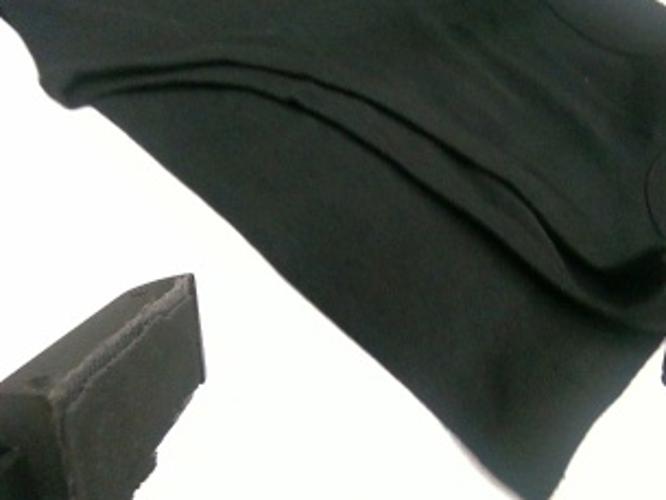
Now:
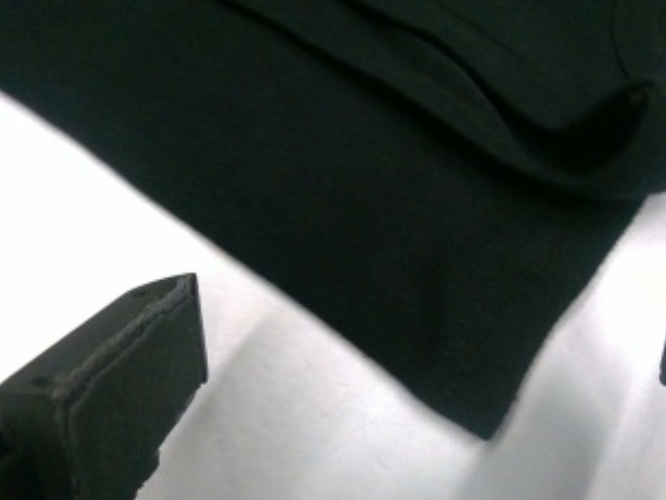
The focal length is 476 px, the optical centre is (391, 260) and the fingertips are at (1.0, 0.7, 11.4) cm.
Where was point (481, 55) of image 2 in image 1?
[545, 200]
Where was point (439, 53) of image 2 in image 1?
[512, 195]
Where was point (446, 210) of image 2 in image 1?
[512, 319]
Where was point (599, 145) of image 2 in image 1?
[637, 285]
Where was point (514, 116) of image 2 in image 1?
[569, 253]
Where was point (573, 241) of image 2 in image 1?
[611, 357]
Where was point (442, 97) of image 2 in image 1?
[513, 230]
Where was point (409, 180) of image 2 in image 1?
[484, 291]
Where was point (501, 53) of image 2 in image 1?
[560, 200]
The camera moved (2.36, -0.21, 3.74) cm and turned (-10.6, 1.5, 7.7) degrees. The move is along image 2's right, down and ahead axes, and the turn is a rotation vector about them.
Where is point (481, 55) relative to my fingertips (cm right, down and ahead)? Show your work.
Same point in image 1: (545, 200)
Lens distortion: small
Without the rotation = (545, 200) rotated by (10.6, -1.5, -7.7) degrees = (522, 88)
Parallax in x = 522 - 481 = 41 px
Pixels from centre = 522 - 391 = 131 px
Depth = (focal length * move right - pixels from centre * move ahead) / parallax = (476 * 2.36 - 131 * 3.74) / 41 = (1123.36 - 489.94) / 41 = 633.42 / 41 = 15.4 cm
Right of the camera = (x - centre x) * depth / focal length = (481 - 391) * 15.4 / 476 = 2.9 cm
Down from the camera = (y - centre y) * depth / focal length = (55 - 260) * 15.4 / 476 = -6.6 cm
Offset = (right, down, depth) - fingertips = (2.9, -6.6, 15.4) - (1.0, 0.7, 11.4) = (1.9, -7.3, 4.0) cm
If I closed now, would that point be between the fingertips? no
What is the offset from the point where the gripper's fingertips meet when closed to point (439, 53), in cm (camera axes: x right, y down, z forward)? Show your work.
Same point in image 1: (512, 195)
Lens distortion: small
Without the rotation = (512, 195) rotated by (10.6, -1.5, -7.7) degrees = (488, 87)
Parallax in x = 488 - 439 = 49 px
Pixels from centre = 488 - 391 = 97 px
Depth = (focal length * move right - pixels from centre * move ahead) / parallax = (476 * 2.36 - 97 * 3.74) / 49 = (1123.36 - 362.78) / 49 = 760.58 / 49 = 15.5 cm
Right of the camera = (x - centre x) * depth / focal length = (439 - 391) * 15.5 / 476 = 1.6 cm
Down from the camera = (y - centre y) * depth / focal length = (53 - 260) * 15.5 / 476 = -6.7 cm
Offset = (right, down, depth) - fingertips = (1.6, -6.7, 15.5) - (1.0, 0.7, 11.4) = (0.6, -7.4, 4.1) cm
If I closed now, would that point be between the fingertips? no
